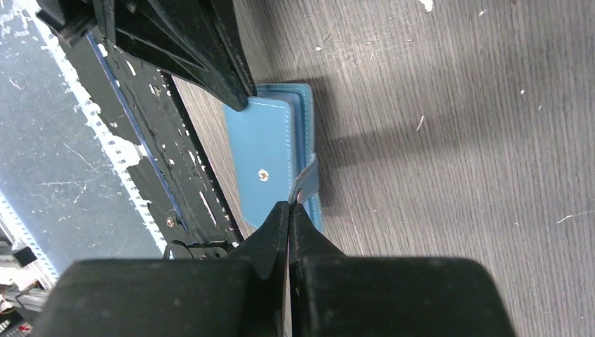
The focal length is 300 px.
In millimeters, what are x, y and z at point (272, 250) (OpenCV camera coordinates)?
(-6, 22, 85)

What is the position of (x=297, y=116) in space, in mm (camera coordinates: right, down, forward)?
(2, -33, 177)

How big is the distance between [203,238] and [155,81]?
16.0 centimetres

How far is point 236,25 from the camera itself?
0.514ft

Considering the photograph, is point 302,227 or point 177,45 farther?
point 177,45

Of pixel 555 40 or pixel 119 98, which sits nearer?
pixel 555 40

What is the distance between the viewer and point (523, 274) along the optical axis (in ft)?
0.627

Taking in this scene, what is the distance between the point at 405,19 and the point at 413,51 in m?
0.017

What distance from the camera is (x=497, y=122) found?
0.163 metres

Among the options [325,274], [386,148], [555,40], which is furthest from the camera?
[386,148]

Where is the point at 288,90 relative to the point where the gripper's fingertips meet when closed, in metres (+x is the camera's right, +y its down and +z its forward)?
(0.000, -0.068, 0.036)

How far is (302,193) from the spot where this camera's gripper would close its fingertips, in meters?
0.010

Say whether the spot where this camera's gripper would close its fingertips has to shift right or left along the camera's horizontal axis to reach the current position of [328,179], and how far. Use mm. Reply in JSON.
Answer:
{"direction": "right", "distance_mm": 28}

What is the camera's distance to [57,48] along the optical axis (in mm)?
287

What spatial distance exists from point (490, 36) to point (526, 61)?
0.82 inches

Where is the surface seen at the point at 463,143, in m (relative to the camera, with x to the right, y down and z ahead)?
(0.098, -0.017, 0.175)

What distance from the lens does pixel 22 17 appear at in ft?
0.950

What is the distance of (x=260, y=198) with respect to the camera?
0.706 feet

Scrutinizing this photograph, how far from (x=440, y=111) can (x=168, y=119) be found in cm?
21.7

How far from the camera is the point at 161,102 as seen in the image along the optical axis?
264 mm

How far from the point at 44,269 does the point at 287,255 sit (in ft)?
2.247

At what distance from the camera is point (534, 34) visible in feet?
0.465

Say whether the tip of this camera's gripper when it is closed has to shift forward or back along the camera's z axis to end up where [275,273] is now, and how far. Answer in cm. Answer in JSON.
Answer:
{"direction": "back", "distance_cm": 8.4}

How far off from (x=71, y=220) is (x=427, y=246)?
0.464 m

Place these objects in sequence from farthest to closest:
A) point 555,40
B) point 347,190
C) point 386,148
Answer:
point 347,190, point 386,148, point 555,40

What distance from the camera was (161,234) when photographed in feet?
1.136
